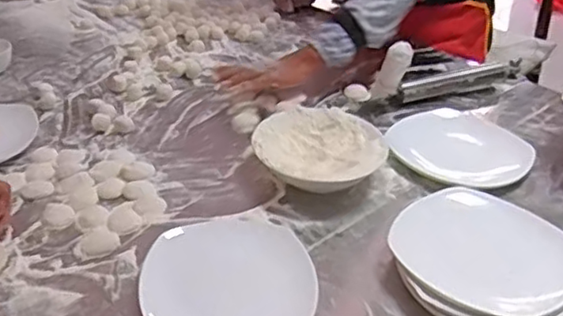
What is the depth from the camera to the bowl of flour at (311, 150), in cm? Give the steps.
Opposite edges: (251, 146), (388, 153)
Actual size parallel to the image plane: about 18.3 cm
Size in the image = sqrt((388 - 251)^2 + (153 - 146)^2) = 137 px
Focal length: about 620 px
Depth = focal length * actual size / size in the image = 620 * 18.3 / 137 = 82.8 cm
